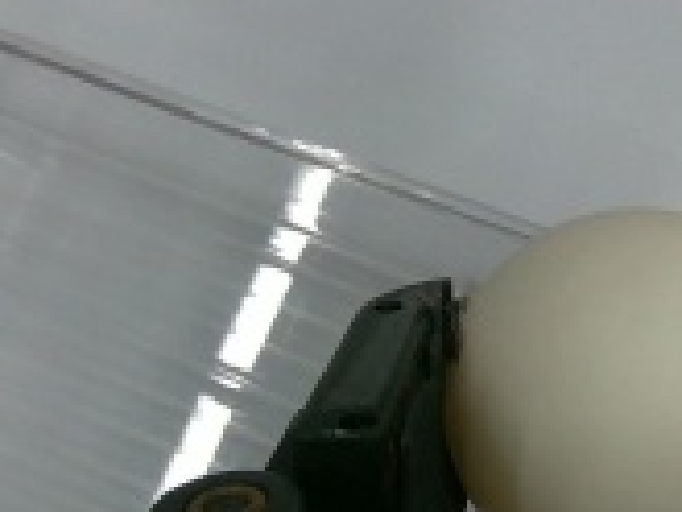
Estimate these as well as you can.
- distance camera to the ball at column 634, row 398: 7 cm
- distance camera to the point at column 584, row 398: 7 cm
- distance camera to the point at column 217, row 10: 25 cm
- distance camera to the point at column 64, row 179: 25 cm
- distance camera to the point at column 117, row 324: 23 cm
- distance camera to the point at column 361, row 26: 24 cm
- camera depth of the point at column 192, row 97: 24 cm
